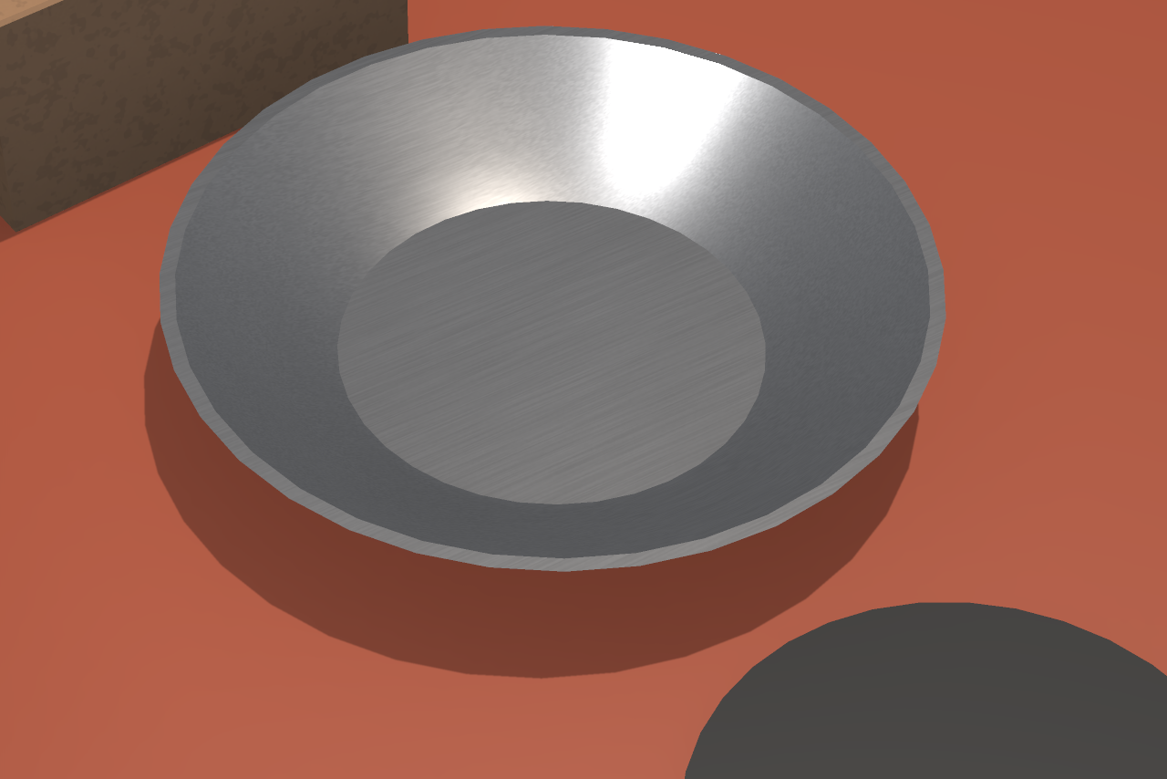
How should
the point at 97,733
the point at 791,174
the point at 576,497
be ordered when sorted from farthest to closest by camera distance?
the point at 791,174 > the point at 576,497 > the point at 97,733

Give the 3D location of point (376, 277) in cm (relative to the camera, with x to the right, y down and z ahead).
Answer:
(-4.2, -2.3, 56.7)

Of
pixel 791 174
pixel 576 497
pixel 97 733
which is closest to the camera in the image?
pixel 97 733

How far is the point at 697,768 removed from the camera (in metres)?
0.484

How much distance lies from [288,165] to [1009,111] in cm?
16.0

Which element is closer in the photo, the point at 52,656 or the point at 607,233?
the point at 52,656

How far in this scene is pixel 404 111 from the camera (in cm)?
58.3

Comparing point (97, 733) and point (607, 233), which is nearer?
point (97, 733)

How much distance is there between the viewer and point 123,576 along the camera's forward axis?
0.516 m

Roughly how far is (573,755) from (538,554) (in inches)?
1.40

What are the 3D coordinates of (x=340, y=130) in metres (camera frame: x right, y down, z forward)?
(-0.050, -0.053, 0.577)

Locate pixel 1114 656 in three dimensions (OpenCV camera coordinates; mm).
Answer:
(95, 48, 503)

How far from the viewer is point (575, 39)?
1.938 feet

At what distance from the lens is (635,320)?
56.0 cm

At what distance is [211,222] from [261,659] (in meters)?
0.096

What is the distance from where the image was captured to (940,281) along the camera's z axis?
0.541m

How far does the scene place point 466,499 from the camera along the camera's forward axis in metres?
0.523

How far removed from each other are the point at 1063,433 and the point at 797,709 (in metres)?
0.091

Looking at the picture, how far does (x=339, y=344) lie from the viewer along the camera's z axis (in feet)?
1.815

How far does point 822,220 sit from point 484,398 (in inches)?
3.12

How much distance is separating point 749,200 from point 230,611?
0.466 feet

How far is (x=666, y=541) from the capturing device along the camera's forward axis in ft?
1.628

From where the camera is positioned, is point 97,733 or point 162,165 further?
point 162,165
